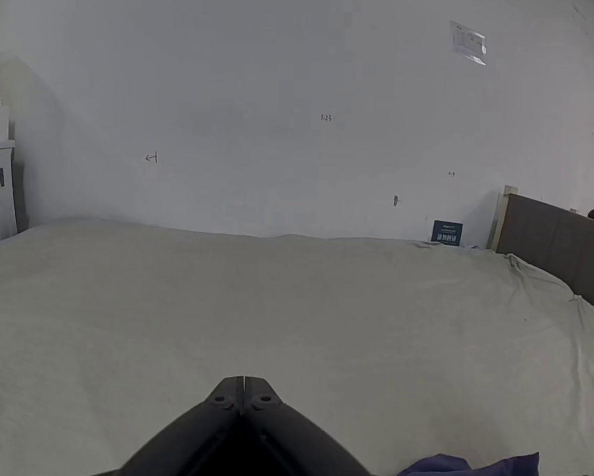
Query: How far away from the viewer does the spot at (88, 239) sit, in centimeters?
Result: approx. 77 cm
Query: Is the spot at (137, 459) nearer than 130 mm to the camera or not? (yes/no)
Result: yes
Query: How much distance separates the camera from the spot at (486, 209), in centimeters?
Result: approx. 133 cm
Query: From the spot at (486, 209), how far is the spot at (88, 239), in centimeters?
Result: approx. 170 cm
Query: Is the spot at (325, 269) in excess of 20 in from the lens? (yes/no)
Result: yes
